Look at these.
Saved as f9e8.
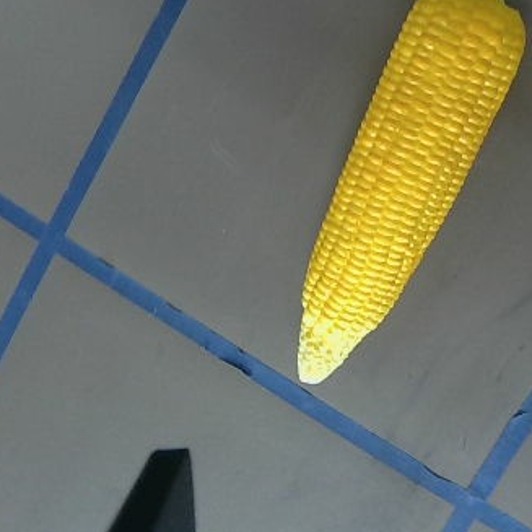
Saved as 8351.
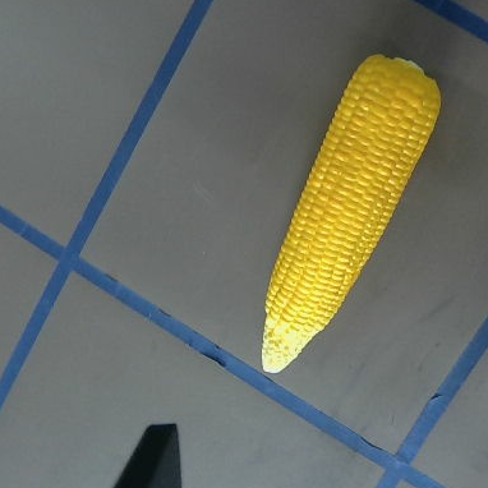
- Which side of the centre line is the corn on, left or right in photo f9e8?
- right
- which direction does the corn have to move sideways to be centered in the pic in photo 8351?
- left
